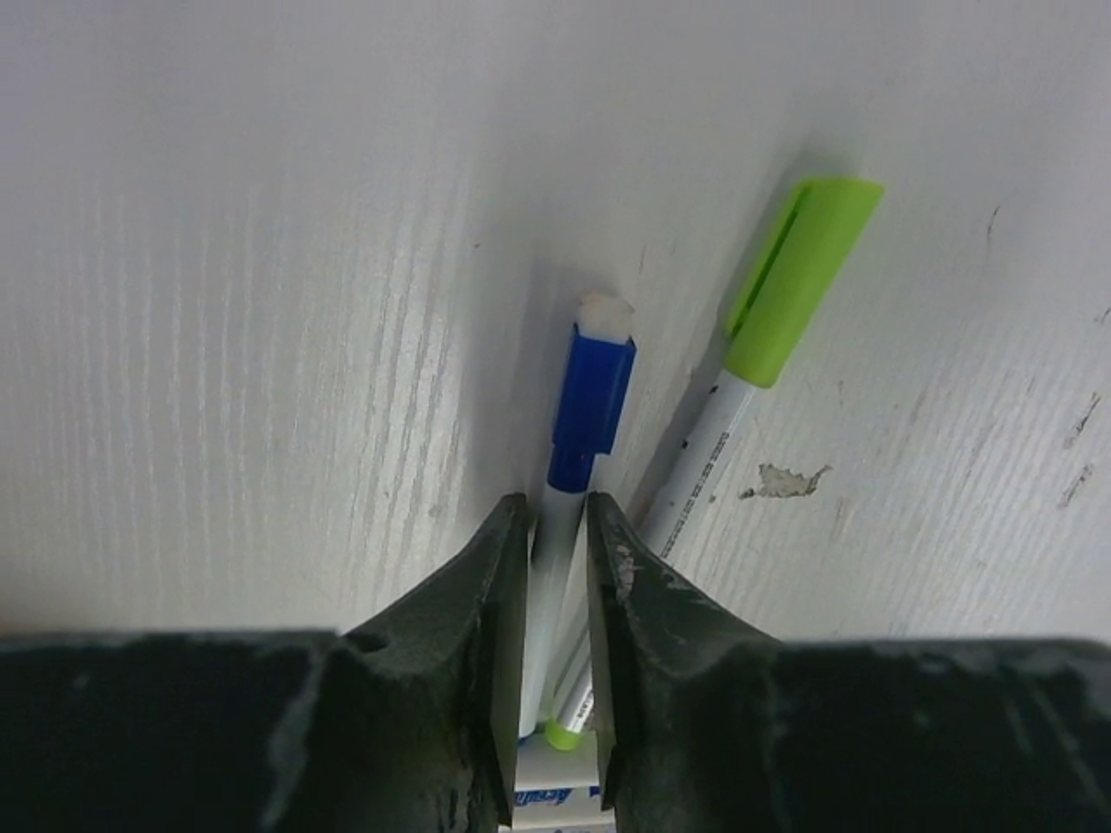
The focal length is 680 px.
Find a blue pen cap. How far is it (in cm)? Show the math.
Pixel: (599, 365)
Edges: (560, 406), (619, 418)
Apparent size = √((619 − 560)² + (418 − 406)²) = 60 px
True size ≈ 1.2 cm
Distance = focal length × true size ÷ apparent size = 680 × 1.2 ÷ 60 = 13.6 cm
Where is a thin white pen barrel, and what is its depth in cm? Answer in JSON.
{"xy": [561, 511], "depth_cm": 14.1}
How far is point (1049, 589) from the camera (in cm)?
16.0
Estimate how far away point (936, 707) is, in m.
0.03
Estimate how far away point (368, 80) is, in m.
0.12
